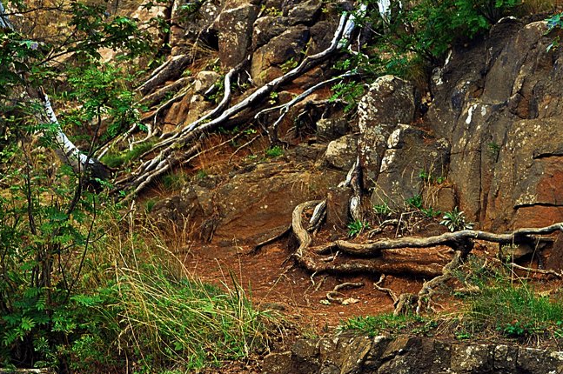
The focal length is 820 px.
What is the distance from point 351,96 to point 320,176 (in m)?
1.21

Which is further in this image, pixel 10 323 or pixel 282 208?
pixel 282 208

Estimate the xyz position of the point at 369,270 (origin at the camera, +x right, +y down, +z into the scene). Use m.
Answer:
(0.78, 0.75, 7.22)

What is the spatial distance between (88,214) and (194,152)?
2795 millimetres

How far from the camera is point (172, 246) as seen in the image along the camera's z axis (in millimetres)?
8075

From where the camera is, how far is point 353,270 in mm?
7262

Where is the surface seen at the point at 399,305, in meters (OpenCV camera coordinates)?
(0.88, 0.89, 6.04)

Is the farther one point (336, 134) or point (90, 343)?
point (336, 134)

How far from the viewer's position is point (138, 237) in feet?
24.1

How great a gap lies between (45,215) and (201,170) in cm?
347

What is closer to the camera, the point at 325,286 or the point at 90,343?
the point at 90,343

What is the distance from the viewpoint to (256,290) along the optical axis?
7.18 m

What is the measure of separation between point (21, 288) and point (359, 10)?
5.21 m

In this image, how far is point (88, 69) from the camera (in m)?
6.26

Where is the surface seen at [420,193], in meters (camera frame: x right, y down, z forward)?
(1.35, 0.06, 7.87)

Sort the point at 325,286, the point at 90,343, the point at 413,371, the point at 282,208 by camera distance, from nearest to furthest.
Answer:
1. the point at 413,371
2. the point at 90,343
3. the point at 325,286
4. the point at 282,208

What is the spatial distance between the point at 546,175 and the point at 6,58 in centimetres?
440

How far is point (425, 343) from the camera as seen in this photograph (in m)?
5.14

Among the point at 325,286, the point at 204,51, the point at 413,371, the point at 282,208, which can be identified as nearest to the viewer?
the point at 413,371

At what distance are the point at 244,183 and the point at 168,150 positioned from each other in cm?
146

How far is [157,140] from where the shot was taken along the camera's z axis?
10439 millimetres

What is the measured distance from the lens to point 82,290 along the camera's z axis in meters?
6.51

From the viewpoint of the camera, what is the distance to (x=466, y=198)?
7.55 m
